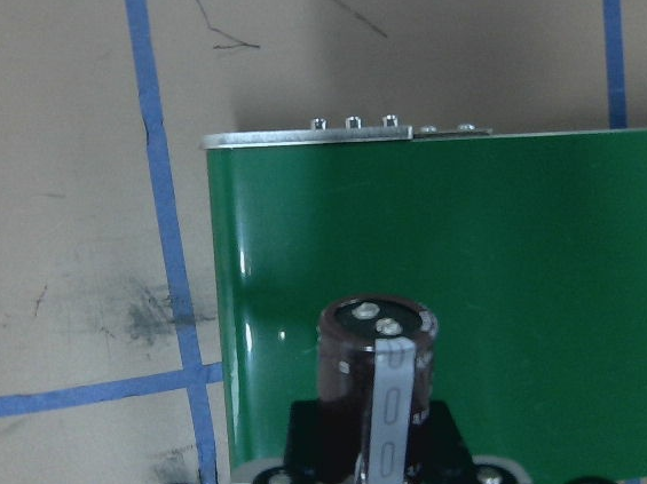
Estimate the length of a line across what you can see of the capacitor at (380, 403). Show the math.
True size ≈ 2.8 cm
Edge pixels: (318, 402), (428, 404)
Apparent size = √((428 − 318)² + (404 − 402)²) = 110 px
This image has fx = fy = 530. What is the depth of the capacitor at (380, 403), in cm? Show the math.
Distance from the camera = focal length × true size / apparent size = 530 × 2.8 / 110 = 13.5 cm
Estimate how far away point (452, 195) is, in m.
0.210
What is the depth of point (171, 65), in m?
0.262
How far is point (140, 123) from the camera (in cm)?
26.3
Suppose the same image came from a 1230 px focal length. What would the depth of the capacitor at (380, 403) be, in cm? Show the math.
Distance from the camera = focal length × true size / apparent size = 1230 × 2.8 / 110 = 31.3 cm
